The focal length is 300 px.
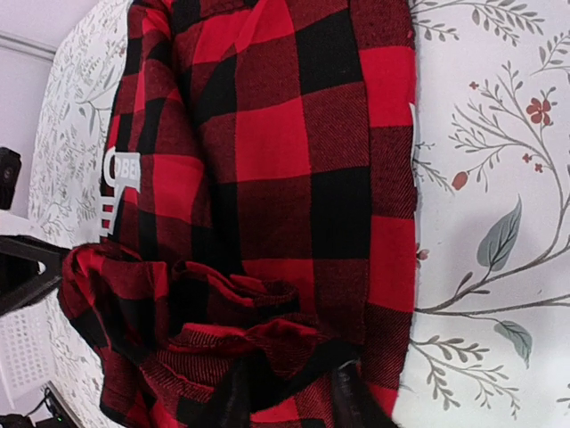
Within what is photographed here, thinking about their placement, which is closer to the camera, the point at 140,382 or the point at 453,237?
the point at 453,237

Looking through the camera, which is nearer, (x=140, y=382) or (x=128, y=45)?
(x=140, y=382)

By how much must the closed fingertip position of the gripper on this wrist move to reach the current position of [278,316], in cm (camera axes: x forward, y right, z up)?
(3.3, -0.5, 0.7)

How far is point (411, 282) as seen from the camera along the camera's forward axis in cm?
11.5

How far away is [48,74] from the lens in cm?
50.6

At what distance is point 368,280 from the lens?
12.5 cm

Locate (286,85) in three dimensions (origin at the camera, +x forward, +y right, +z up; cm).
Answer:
(14.2, 0.0, 6.3)

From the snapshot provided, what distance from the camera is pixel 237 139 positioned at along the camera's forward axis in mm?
152

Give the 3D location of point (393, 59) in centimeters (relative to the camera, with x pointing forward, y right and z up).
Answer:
(11.5, 4.6, 6.6)

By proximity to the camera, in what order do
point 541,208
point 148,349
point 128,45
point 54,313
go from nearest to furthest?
point 541,208, point 148,349, point 128,45, point 54,313

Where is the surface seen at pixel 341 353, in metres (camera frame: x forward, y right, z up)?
(0.091, 0.018, -0.046)

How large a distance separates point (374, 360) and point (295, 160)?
0.327ft

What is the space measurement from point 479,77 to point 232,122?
125mm

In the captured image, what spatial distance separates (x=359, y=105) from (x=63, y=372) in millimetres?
553

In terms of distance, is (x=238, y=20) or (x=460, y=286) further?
(x=238, y=20)

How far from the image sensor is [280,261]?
5.71 inches

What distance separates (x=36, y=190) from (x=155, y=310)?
485 millimetres

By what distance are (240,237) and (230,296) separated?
31 mm

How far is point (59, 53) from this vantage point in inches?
17.86

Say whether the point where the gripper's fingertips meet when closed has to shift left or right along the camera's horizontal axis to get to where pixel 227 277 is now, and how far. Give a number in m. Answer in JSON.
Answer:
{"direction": "left", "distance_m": 0.030}

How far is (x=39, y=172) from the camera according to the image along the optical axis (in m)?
0.422

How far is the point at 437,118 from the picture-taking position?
12.0 centimetres

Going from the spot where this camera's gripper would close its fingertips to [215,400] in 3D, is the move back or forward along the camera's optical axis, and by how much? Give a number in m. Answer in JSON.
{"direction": "back", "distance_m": 0.027}

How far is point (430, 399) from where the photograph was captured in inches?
4.46

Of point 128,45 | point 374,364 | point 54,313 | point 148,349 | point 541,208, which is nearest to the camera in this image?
point 541,208

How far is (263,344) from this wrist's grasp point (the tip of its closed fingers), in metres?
0.030

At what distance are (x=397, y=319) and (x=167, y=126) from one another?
157mm
